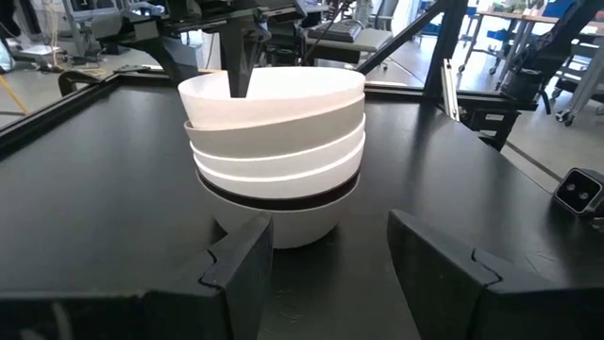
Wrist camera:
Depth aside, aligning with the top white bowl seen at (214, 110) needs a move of seven centimetres left and three centimetres up.
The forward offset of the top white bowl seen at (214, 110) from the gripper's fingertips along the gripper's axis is eleven centimetres.
